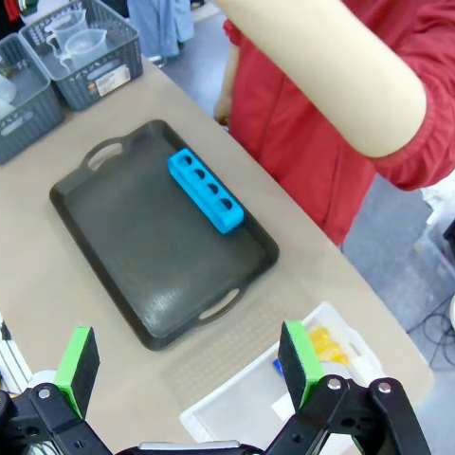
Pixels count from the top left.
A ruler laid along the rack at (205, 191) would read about 0.177 metres.
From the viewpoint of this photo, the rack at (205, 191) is 0.597 metres away.
